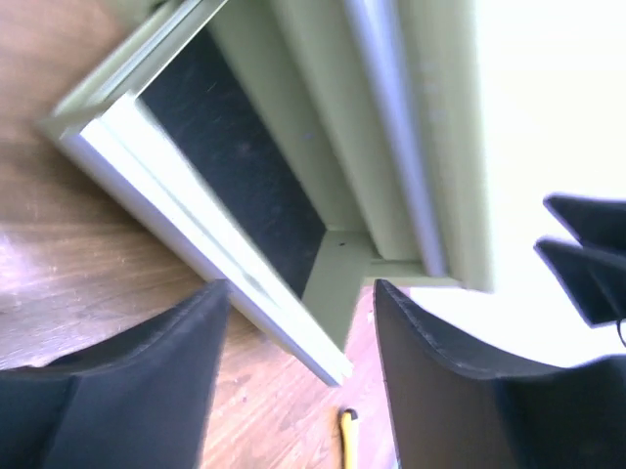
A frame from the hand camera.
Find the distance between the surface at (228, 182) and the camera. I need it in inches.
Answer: I'd say 9.9in.
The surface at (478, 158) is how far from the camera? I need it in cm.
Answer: Roughly 19.5cm.
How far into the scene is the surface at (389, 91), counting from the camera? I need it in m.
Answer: 0.192m or so.
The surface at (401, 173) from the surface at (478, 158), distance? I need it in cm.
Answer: approx 5.2cm
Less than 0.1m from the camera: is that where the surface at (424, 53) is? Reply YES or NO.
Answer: NO
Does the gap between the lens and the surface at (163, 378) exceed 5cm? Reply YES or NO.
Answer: YES
